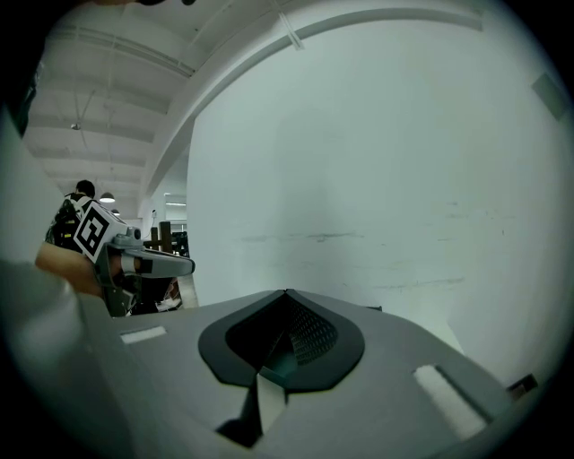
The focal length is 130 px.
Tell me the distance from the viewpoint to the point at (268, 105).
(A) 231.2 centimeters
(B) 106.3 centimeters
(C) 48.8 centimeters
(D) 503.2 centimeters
(C) 48.8 centimeters
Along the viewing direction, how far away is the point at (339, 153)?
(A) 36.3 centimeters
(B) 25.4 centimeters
(A) 36.3 centimeters
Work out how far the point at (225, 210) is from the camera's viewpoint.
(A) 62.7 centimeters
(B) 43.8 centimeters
(A) 62.7 centimeters
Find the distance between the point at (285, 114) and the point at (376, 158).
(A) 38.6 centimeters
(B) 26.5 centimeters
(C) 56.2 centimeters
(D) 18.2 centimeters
(A) 38.6 centimeters
